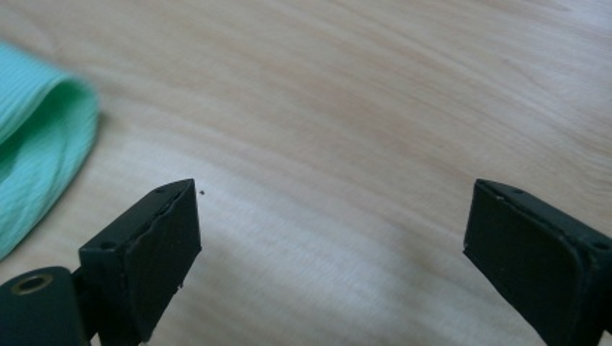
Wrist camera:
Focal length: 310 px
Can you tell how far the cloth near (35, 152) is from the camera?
11.6cm.

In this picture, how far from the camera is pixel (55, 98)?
12.3cm.

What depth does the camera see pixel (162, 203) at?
7.5cm.

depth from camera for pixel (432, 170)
12.9cm.

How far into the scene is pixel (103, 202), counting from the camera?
11.9cm.

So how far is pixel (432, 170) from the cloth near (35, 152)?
15.4cm.

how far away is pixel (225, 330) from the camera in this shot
10.3cm.

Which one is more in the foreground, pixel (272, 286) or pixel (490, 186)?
Pixel (490, 186).

